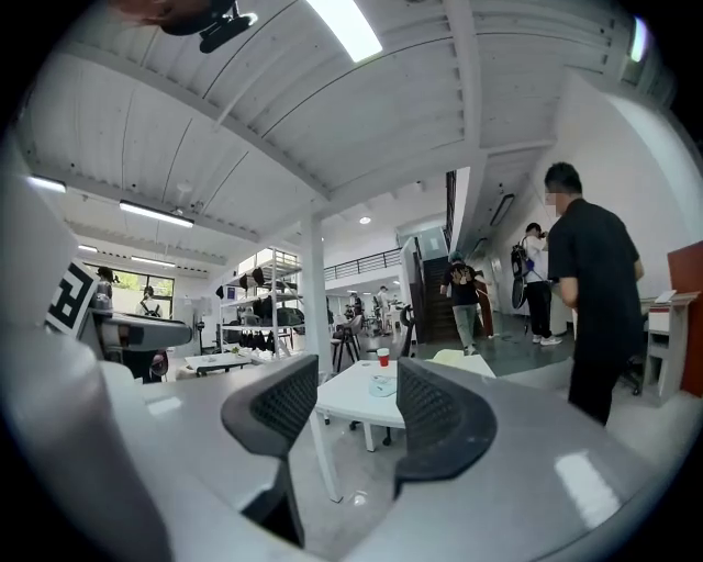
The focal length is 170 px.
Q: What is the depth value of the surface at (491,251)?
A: About 3751 millimetres.
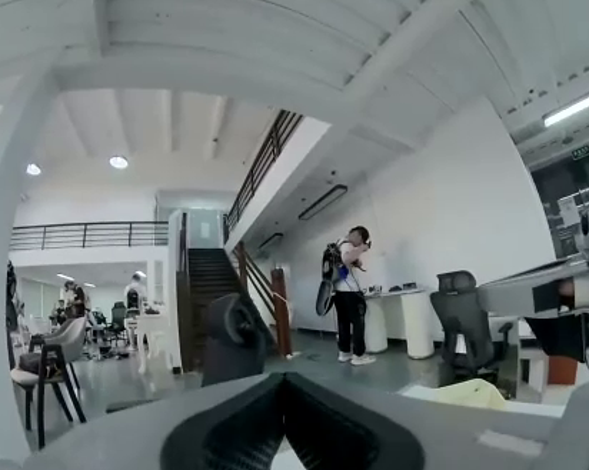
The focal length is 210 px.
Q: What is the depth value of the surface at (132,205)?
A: About 4033 millimetres.
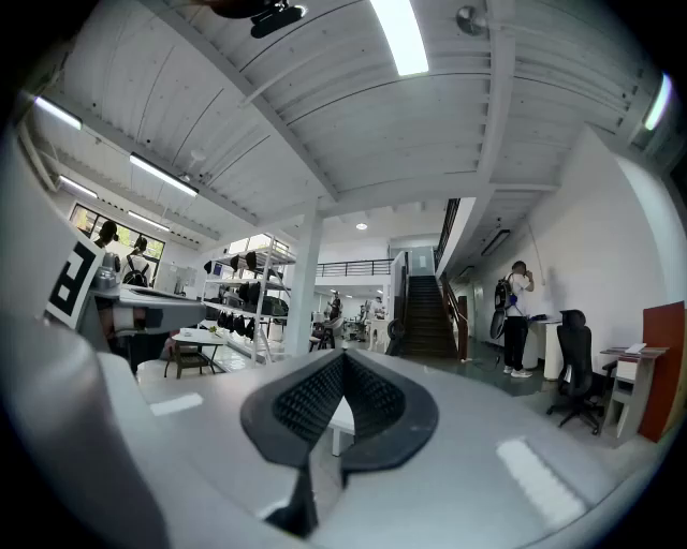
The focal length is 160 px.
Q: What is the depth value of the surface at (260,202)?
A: About 2542 millimetres.
